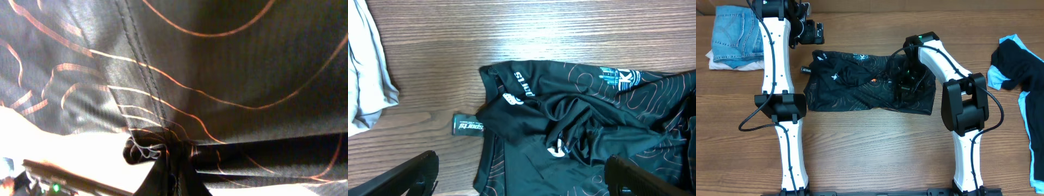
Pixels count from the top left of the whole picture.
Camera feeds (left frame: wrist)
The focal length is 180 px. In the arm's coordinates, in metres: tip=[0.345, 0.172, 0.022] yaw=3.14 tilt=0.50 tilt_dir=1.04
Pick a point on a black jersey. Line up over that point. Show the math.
Black jersey: at (228, 71)
Where the gripper would land: (177, 145)
Offset right in the image ≈ 0.017 m
Offset up in the image ≈ 0.049 m
Image right, in the arm's axes = (cos(yaw), sin(yaw)) = (cos(3.14), sin(3.14)) = (-1.000, 0.002)
Image up, in the arm's axes = (-sin(yaw), cos(yaw)) = (-0.002, -1.000)
Move = offset right × image right + offset up × image up = 0.017 × (-1.000, 0.002) + 0.049 × (-0.002, -1.000) = (-0.017, -0.049) m
New position = tip + move = (0.345, 0.172) + (-0.017, -0.049) = (0.328, 0.123) m
Distance to move = √((-0.017)² + (-0.049)²) = 0.052 m
Lined up already (within 0.02 m)? 0.052 ≥ 0.02, so no
